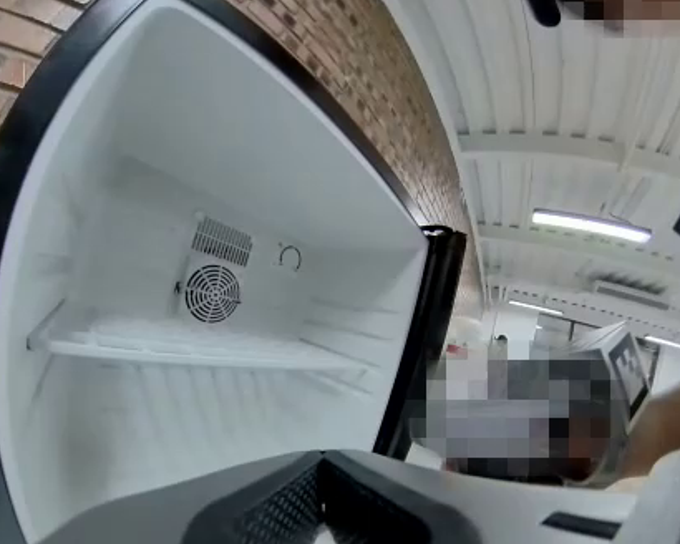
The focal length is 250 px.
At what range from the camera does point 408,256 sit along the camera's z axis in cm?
36.8

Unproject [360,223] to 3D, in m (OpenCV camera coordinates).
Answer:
(0.028, -0.066, 0.341)

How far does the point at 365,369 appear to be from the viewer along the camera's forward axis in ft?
1.136

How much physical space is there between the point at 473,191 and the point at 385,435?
2757 mm

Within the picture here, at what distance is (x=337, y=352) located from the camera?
38.2cm

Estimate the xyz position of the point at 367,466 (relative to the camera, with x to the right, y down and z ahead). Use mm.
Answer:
(12, 72, 76)

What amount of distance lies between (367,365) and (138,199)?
14.54 inches

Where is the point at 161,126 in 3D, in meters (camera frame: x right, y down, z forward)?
(-0.150, -0.135, 0.179)

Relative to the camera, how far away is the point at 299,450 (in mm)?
357

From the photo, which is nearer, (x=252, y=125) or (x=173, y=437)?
(x=252, y=125)

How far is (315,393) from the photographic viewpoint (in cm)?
37.7

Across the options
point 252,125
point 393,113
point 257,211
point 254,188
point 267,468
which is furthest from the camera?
point 393,113

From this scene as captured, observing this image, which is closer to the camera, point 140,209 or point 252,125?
point 252,125

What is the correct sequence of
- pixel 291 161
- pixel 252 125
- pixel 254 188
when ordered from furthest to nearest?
pixel 254 188
pixel 291 161
pixel 252 125

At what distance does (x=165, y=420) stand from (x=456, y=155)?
226.3 cm

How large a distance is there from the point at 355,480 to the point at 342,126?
23.1 cm

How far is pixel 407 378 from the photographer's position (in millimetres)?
324

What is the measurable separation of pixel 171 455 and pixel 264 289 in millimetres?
301

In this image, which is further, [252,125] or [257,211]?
[257,211]

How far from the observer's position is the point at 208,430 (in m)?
0.310

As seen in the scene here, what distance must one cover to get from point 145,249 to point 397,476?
32.5 centimetres

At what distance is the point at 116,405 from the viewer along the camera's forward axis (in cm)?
20.9

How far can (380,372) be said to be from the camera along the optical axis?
333mm
